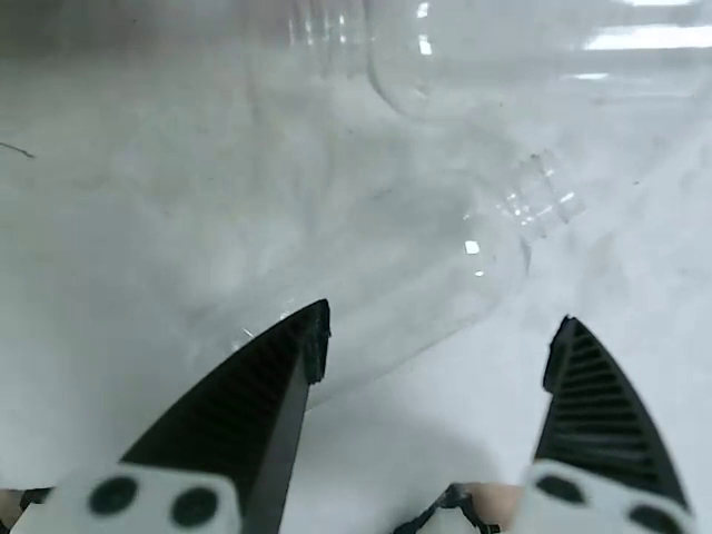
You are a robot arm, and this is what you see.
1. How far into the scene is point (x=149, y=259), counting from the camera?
6.6 inches
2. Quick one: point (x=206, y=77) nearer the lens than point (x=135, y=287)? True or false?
true
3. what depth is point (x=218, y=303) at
6.8 inches
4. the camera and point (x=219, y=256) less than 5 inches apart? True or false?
false
